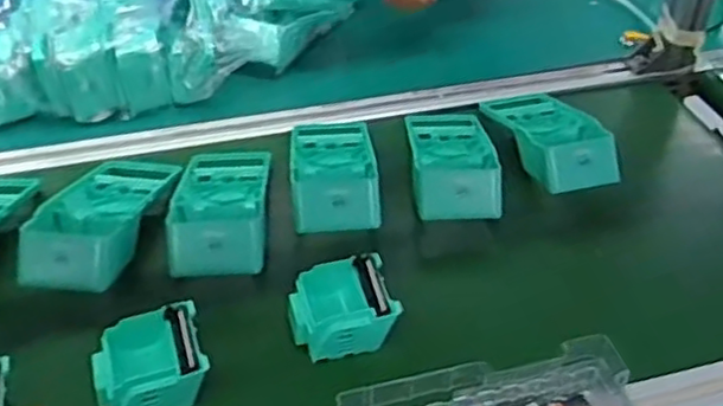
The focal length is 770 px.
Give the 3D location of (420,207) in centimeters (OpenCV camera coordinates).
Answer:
(5.7, 0.5, 73.4)

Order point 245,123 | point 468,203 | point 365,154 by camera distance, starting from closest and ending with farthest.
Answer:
point 468,203
point 365,154
point 245,123

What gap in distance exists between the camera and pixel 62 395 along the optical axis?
59.3 cm

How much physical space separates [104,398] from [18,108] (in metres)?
0.441

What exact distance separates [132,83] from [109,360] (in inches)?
15.81

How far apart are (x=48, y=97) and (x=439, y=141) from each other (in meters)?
0.437

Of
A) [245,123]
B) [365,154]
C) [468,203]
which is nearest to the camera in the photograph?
[468,203]

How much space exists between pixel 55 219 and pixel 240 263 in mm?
187

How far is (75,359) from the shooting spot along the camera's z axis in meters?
0.625

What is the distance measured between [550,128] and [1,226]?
56.4 centimetres

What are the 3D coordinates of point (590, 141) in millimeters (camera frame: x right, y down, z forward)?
(235, -63, 776)

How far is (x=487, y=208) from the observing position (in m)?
0.719

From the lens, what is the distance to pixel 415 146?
0.805 meters

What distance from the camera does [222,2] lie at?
3.178 ft

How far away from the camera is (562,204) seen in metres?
0.827

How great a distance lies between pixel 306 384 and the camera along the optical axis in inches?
24.85

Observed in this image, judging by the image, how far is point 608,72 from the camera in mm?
1019

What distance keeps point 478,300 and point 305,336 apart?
8.79 inches

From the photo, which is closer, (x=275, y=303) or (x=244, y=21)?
(x=275, y=303)

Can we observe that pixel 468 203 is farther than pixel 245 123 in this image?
No

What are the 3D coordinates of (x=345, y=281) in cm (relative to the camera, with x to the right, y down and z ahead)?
(-1.3, 6.6, 64.7)

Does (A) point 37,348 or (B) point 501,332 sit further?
(B) point 501,332

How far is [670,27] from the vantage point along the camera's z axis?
97.7cm
